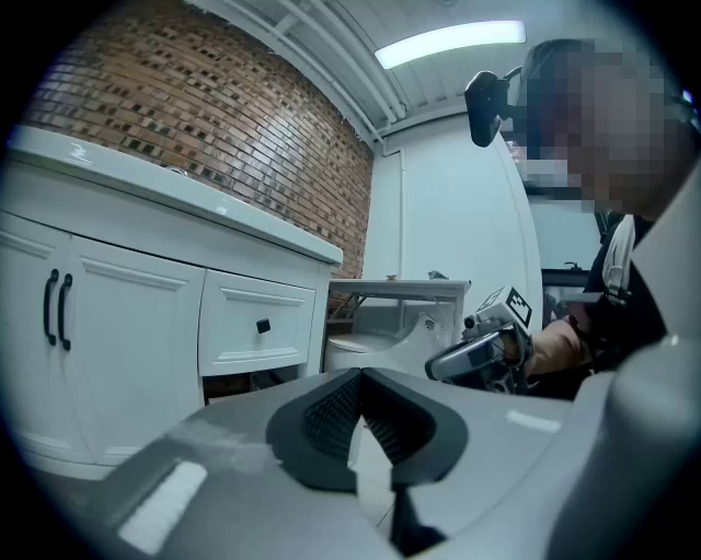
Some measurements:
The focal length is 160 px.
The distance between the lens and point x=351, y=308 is 48 inches.
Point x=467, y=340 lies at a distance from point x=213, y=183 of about 40 inches.
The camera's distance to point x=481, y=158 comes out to 41 inches.
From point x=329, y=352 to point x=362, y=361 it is 7 inches.
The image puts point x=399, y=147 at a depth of 61 inches.
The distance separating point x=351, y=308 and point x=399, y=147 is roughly 73 inches.
